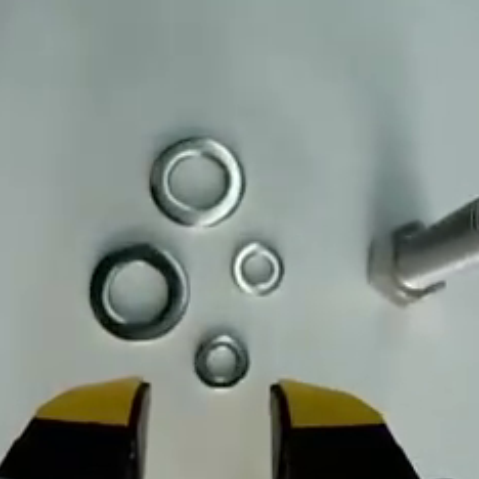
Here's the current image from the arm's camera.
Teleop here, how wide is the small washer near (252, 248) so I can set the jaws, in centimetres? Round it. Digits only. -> 2
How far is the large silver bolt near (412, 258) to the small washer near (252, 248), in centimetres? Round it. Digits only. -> 6
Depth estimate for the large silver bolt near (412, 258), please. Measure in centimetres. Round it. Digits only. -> 13
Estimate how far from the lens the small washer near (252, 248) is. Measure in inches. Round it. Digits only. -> 6
